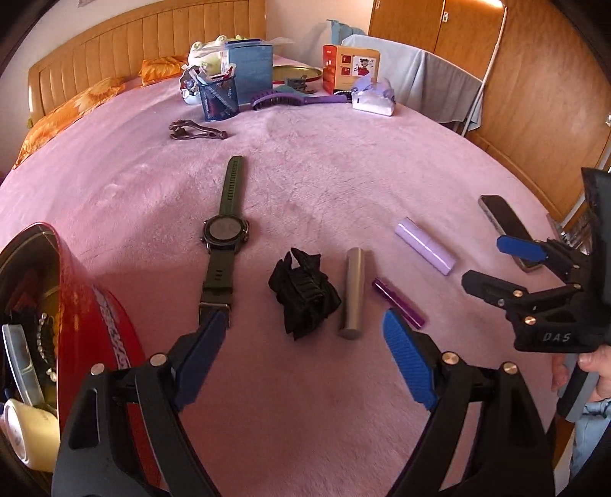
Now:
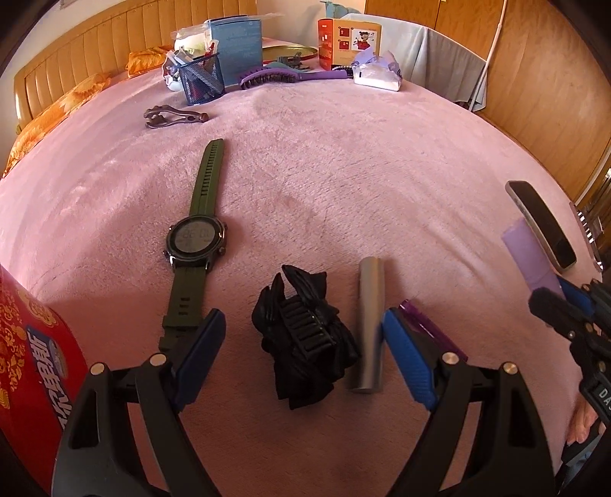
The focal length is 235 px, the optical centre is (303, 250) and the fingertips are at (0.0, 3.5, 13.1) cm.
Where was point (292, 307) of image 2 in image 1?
[297, 272]
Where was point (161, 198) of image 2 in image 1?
[194, 199]
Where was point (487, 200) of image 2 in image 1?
[457, 211]
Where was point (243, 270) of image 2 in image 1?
[261, 253]
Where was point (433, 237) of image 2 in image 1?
[403, 237]
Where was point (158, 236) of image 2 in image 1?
[195, 227]
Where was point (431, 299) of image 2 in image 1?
[400, 280]
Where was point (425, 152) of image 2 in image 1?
[407, 172]
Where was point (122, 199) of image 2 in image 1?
[160, 198]
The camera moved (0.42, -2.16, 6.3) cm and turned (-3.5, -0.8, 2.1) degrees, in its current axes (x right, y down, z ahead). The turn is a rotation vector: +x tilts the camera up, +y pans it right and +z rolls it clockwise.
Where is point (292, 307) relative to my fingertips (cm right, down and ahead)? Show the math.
Match in image 1: (297, 272)
Lens distortion: small
Corrected for the turn = (297, 272) rotated by (3.5, 0.8, -2.1) degrees = (301, 258)
Disparity in y = 258 - 307 = -49 px
Pixels from centre = 258 - 250 = 8 px
Depth = (focal length · move down - pixels from centre · move ahead) / disparity = (235 · (-2.16) - 8 · 6.3) / (-49) = (-507.6 - 50.4) / (-49) = -558 / (-49) = 11.4 cm
Right of the camera = (x - centre x) · depth / focal length = (292 - 303) · 11.4 / 235 = -0.5 cm
Down from the camera = (y - centre y) · depth / focal length = (307 - 250) · 11.4 / 235 = 2.8 cm
Offset = (right, down, depth) - fingertips = (-0.5, 2.8, 11.4) - (0.0, 3.5, 13.1) = (-0.5, -0.7, -1.7) cm
Between the fingers? maybe
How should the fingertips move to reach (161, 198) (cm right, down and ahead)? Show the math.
Match in image 1: (194, 199)
Lens distortion: too large to triangulate
Depth by eye ≈ 17.8 cm
Right of the camera ≈ -12.7 cm
Down from the camera ≈ -4.7 cm
Offset = (right, down, depth) - fingertips = (-12.7, -4.7, 17.8) - (0.0, 3.5, 13.1) = (-12.7, -8.2, 4.7) cm
Between the fingers? no
